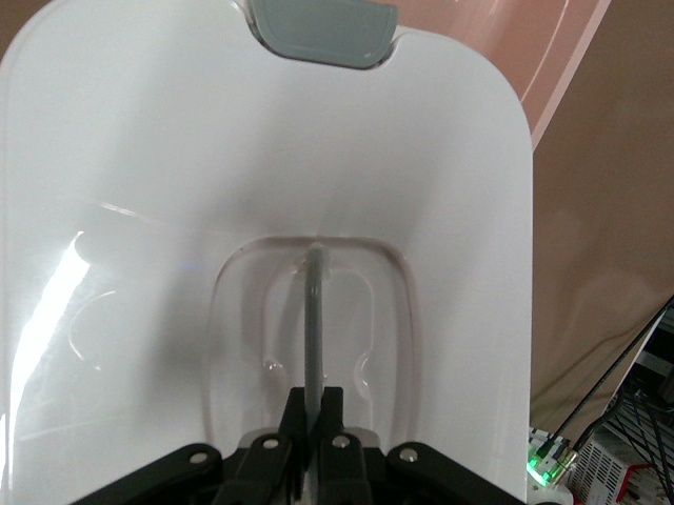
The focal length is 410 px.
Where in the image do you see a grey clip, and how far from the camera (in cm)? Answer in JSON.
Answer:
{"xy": [321, 26], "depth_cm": 17.4}

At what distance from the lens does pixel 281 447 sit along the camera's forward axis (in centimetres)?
11.5

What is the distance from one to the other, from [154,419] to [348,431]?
101 millimetres

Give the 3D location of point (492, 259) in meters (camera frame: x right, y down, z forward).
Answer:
(0.075, 0.001, 0.201)

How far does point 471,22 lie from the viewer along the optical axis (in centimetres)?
35.2

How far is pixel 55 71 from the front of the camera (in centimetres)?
14.9

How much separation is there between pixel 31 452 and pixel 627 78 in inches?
28.98

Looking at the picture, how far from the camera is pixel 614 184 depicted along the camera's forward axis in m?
0.611

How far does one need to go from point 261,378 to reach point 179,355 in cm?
3.8

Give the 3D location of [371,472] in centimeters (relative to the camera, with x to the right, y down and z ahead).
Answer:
(0.8, 5.8, 10.9)

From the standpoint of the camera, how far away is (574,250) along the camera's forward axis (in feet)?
2.040

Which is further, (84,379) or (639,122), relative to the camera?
(639,122)

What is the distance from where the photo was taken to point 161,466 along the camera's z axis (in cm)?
10.5

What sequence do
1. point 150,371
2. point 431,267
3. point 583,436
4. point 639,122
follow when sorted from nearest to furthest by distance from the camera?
point 150,371
point 431,267
point 639,122
point 583,436

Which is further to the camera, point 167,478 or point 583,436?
point 583,436

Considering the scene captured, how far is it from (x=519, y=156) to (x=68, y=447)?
23.6cm

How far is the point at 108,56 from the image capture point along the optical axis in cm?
15.6

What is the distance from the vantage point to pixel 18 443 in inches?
6.10
